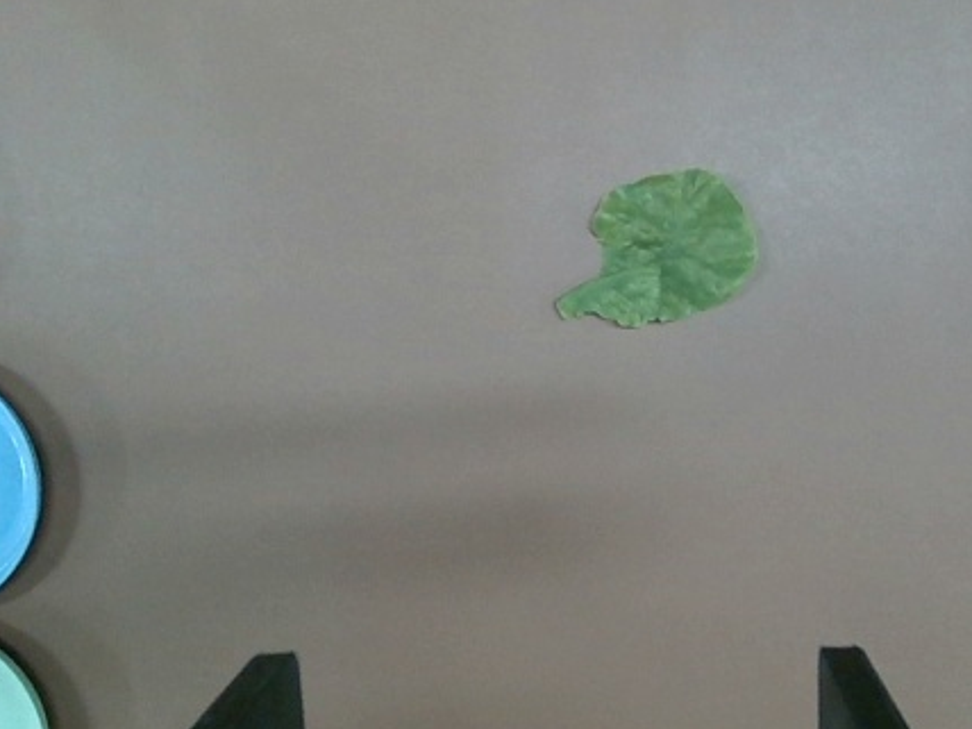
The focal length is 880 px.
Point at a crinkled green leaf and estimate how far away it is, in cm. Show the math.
Pixel: (673, 230)
Edge pixels: (641, 179), (663, 320)
Apparent size = √((663 - 641)² + (320 - 179)²) = 143 px
Actual size ≈ 10.2 cm
Distance from the camera = focal length × actual size / apparent size = 880 × 10.2 / 143 = 62.8 cm
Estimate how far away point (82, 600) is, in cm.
66.5
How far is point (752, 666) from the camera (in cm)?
65.5
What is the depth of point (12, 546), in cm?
64.2
